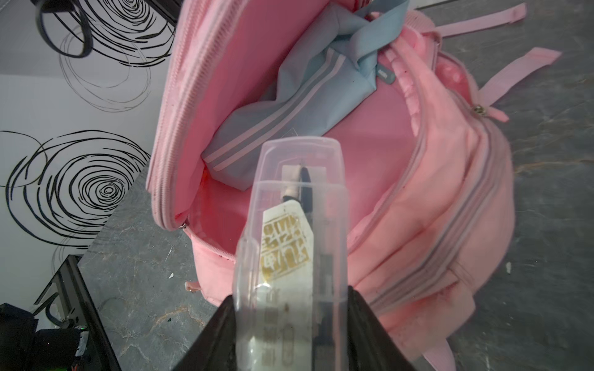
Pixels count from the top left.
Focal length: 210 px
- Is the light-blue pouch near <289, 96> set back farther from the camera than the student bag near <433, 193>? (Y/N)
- Y
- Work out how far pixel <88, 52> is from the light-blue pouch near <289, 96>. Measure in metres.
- It's about 0.665 metres.
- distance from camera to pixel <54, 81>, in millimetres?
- Somewhere near 501 millimetres.
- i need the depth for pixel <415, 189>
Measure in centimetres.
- 13.1 centimetres, roughly.
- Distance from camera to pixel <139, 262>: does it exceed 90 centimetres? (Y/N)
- N
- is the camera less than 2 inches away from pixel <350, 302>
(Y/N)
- N
